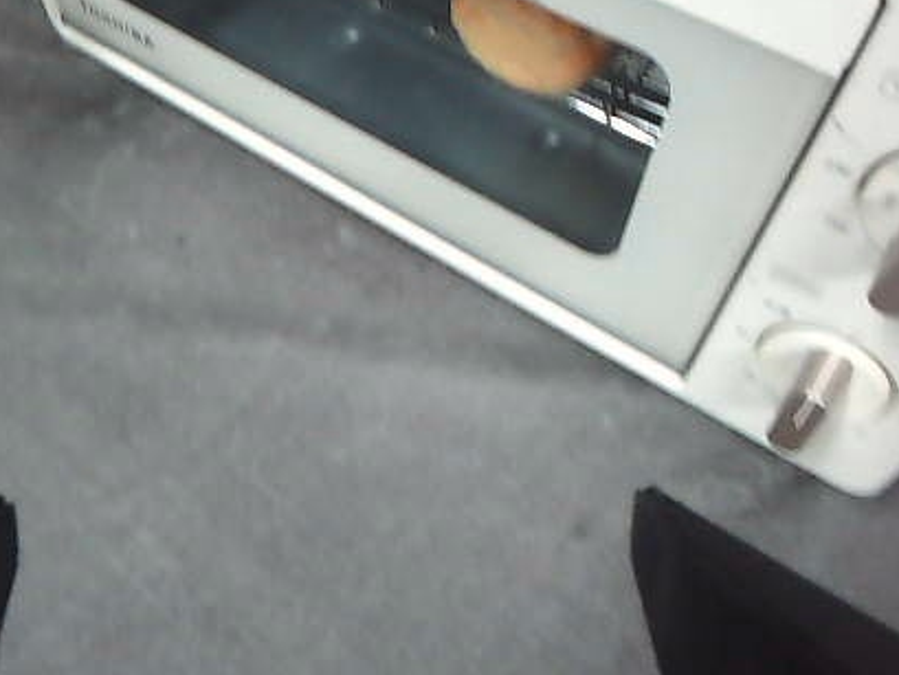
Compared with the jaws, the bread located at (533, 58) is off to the right.
